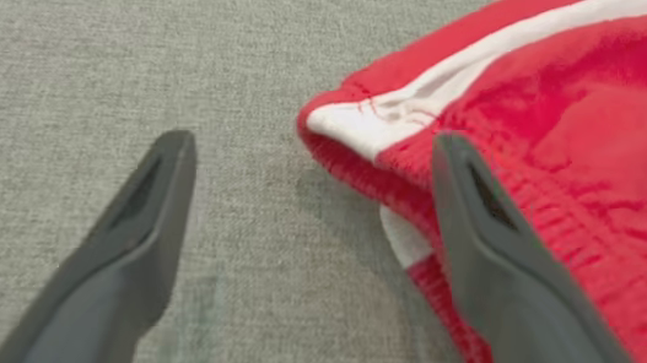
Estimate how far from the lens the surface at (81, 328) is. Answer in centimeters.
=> 6.9 centimeters
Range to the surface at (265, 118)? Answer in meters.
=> 0.167 meters
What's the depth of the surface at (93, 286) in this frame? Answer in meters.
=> 0.072 meters
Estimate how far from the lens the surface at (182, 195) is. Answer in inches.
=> 3.6 inches
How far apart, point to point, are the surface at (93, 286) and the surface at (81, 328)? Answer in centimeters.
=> 0.5 centimeters
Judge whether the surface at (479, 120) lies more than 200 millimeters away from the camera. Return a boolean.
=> false
